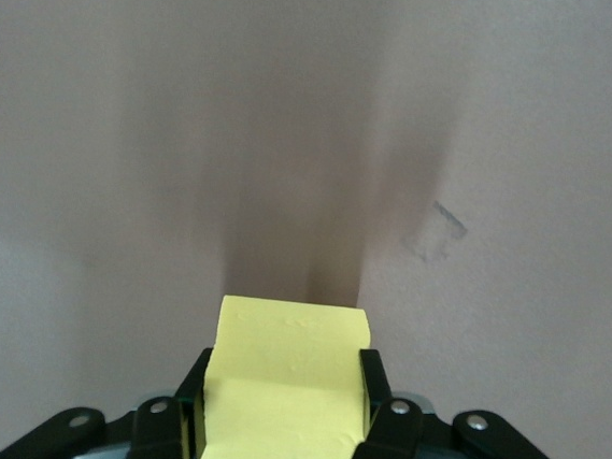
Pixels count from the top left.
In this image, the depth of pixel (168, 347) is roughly 8.8 in.
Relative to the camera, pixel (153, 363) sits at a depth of 9.0 in.
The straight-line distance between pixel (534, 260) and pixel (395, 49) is 4.3 in.
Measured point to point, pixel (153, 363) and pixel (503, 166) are 7.9 in apart.
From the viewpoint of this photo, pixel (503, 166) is 6.8 in away.
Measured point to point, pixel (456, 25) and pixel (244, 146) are 4.0 in apart.
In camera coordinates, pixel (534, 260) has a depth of 7.1 in.
